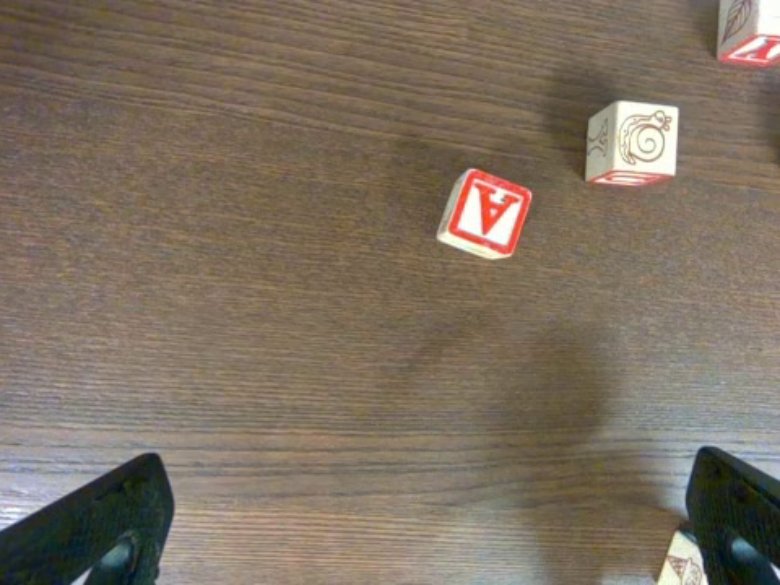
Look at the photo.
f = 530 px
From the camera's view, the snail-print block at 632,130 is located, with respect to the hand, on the right.
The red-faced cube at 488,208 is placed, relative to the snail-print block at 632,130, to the left in this shot.
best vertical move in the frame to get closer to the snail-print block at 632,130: up
